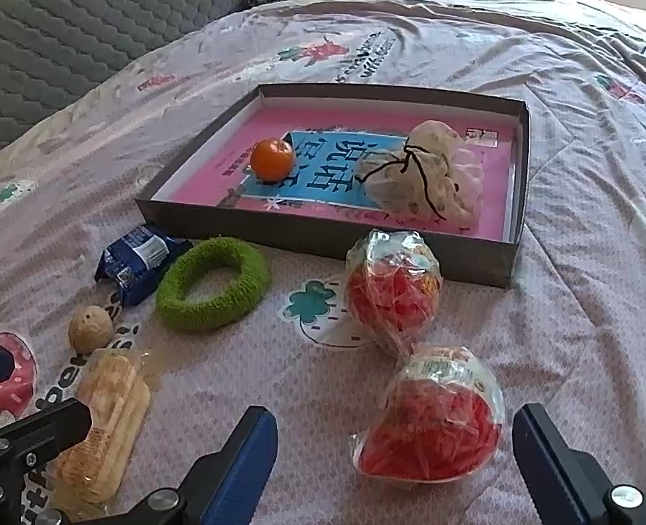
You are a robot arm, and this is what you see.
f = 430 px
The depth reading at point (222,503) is 0.079 meters.
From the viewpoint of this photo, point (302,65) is 0.580 meters away.
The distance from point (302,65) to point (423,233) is 0.438 meters.
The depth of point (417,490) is 0.164 meters.
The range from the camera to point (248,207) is 0.351 meters.
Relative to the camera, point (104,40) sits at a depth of 0.812 meters.
